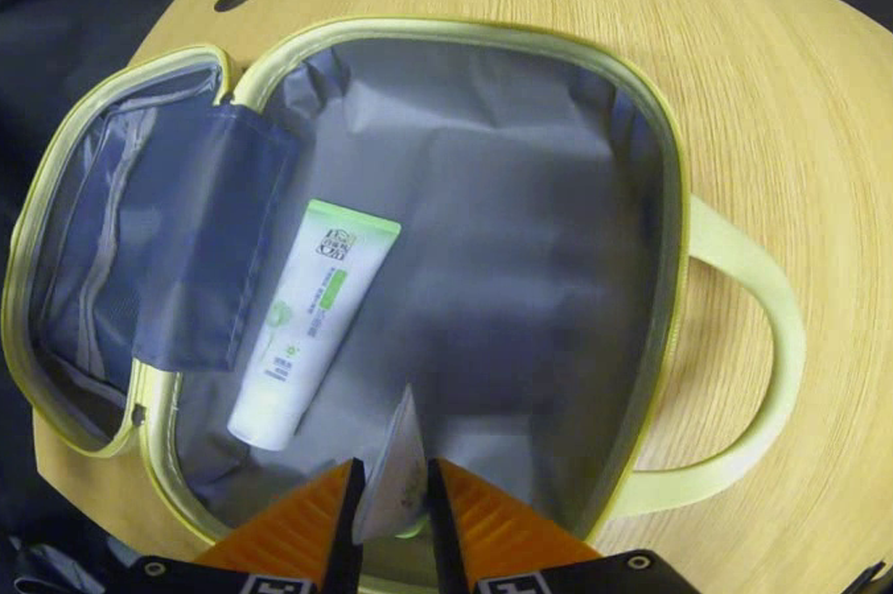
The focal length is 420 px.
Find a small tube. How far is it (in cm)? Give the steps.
Position in the image: (346, 239)
Opposite edges: (268, 311), (339, 340)
Apparent span = sqrt((339 - 268)^2 + (340 - 311)^2) = 77 px
Actual span: about 4.1 cm
Depth = focal length * actual span / apparent span = 420 * 4.1 / 77 = 22.4 cm
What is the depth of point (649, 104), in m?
0.14
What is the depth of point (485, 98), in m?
0.20
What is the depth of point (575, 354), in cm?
17.0
